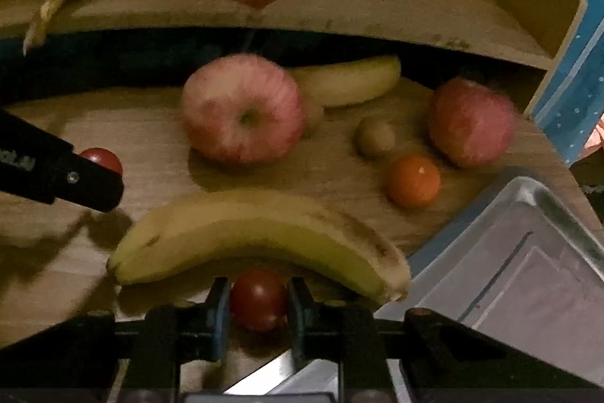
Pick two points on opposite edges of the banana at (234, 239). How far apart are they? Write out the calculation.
True size ≈ 11.9 cm
Endpoints: (127, 232), (399, 250)
Size in pixels = √((399 − 127)² + (250 − 232)²) = 273 px
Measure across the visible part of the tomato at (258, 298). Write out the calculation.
True size ≈ 2.3 cm
Endpoints: (258, 269), (258, 331)
Size in pixels = 331 − 269 = 62 px
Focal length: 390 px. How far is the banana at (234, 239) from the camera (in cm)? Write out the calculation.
Depth = focal length × true size ÷ size in pixels = 390 × 11.9 ÷ 273 = 17.0 cm
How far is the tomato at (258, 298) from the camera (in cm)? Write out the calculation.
Depth = focal length × true size ÷ size in pixels = 390 × 2.3 ÷ 62 = 14.5 cm
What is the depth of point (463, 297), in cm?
18.3
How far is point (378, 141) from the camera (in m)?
0.23
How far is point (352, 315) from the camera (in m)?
0.09
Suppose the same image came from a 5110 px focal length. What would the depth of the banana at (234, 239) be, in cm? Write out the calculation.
Depth = focal length × true size ÷ size in pixels = 5110 × 11.9 ÷ 273 = 222.7 cm
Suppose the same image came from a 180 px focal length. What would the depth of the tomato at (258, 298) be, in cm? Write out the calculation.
Depth = focal length × true size ÷ size in pixels = 180 × 2.3 ÷ 62 = 6.7 cm
